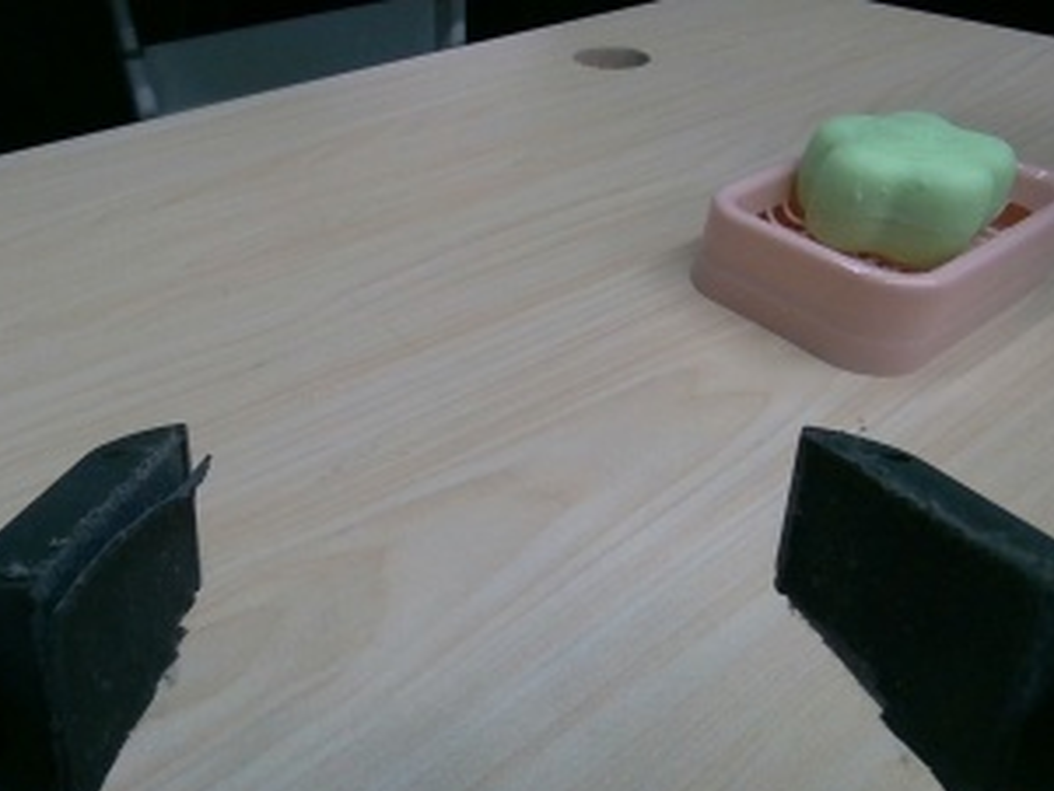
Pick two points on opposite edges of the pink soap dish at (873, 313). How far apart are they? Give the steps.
Actual span: about 12.5 cm
Edges: (695, 265), (1045, 270)
Apparent span = sqrt((1045 - 695)^2 + (270 - 265)^2) = 350 px
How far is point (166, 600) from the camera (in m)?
0.08
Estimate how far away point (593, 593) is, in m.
0.19
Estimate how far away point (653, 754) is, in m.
0.16
